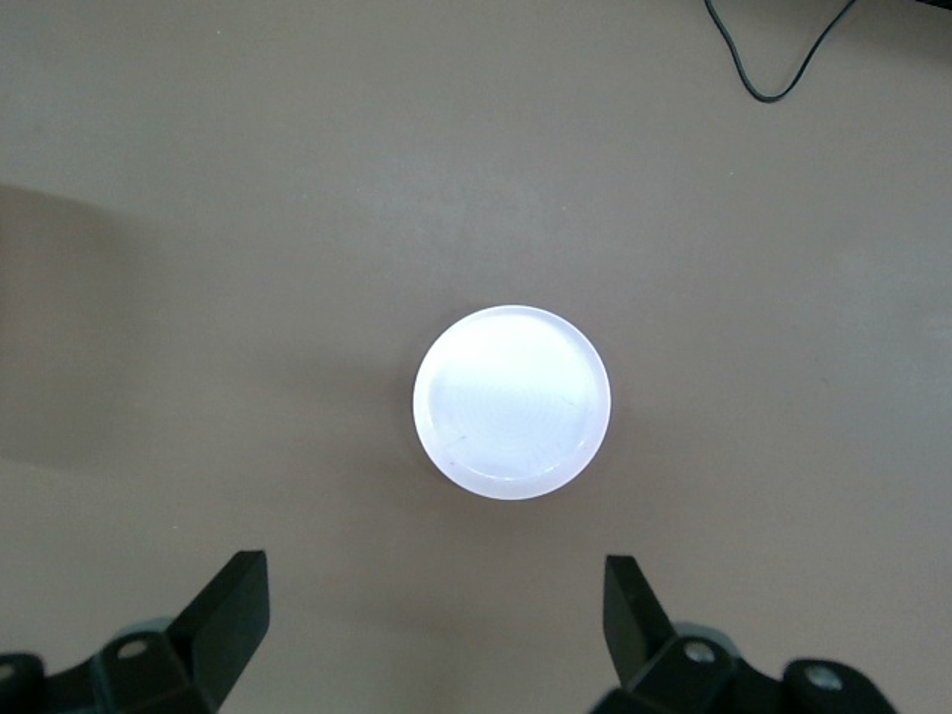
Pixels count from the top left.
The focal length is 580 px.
1. Give me the fingertip distance to the pale pink plate near [513, 402]. (Unit: centimeters) A rough figure will do.
about 39 cm
